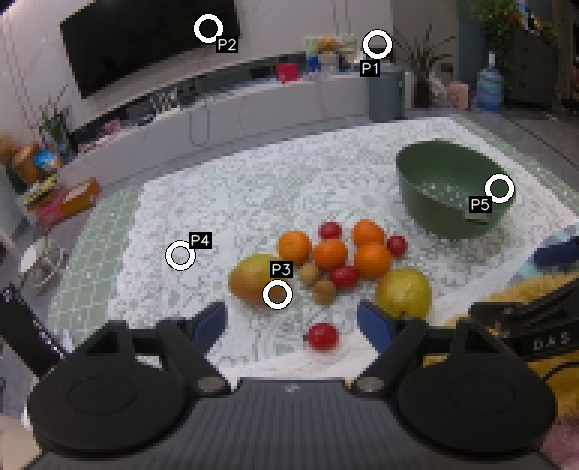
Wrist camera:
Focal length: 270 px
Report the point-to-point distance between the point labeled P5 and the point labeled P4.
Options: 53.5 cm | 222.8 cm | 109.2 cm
53.5 cm
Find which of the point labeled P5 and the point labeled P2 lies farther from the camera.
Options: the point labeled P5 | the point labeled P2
the point labeled P2
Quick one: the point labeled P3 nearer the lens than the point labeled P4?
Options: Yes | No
Yes
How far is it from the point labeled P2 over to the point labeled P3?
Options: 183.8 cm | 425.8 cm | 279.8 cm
183.8 cm
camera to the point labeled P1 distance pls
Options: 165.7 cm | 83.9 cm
165.7 cm
